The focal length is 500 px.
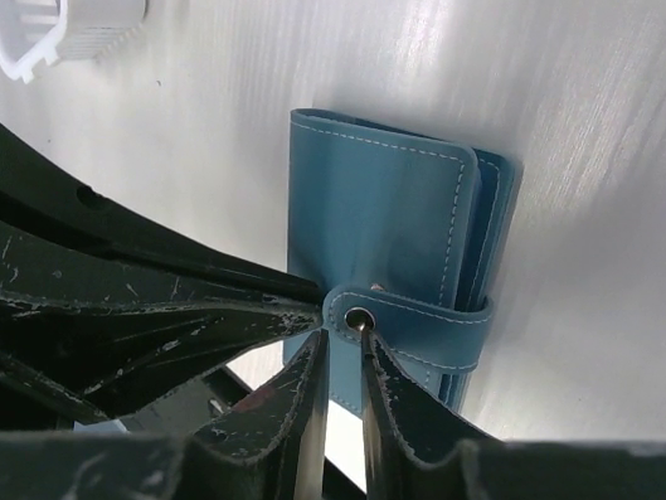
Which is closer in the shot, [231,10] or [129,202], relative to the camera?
[231,10]

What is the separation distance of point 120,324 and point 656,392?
150 mm

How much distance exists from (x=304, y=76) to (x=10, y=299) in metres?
0.118

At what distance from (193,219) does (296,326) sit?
0.356 ft

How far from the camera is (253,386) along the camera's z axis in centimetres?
25.7

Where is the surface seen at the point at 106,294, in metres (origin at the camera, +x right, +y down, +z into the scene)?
(-0.059, 0.012, 0.130)

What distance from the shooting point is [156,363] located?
0.165 m

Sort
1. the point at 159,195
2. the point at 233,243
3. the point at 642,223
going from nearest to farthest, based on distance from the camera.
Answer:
the point at 642,223 → the point at 233,243 → the point at 159,195

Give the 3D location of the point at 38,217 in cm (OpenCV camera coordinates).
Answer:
(-7.4, -0.8, 12.7)

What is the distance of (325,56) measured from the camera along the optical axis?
17.2 centimetres

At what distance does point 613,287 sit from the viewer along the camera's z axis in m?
0.123

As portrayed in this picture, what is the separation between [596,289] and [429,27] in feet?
0.284

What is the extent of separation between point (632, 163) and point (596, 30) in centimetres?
3.2

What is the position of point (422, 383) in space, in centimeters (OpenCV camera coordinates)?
(2.8, 4.2, 15.1)

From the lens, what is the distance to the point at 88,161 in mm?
329

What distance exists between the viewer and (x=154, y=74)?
0.820ft

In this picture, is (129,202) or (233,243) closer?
(233,243)

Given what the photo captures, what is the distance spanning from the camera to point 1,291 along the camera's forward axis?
4.36 inches

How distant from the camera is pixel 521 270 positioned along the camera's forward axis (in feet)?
0.457

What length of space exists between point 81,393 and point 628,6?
17.8cm

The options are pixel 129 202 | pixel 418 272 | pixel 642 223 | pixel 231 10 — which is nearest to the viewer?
pixel 642 223

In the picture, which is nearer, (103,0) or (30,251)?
(30,251)

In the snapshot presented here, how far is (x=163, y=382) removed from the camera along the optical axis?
0.169 meters
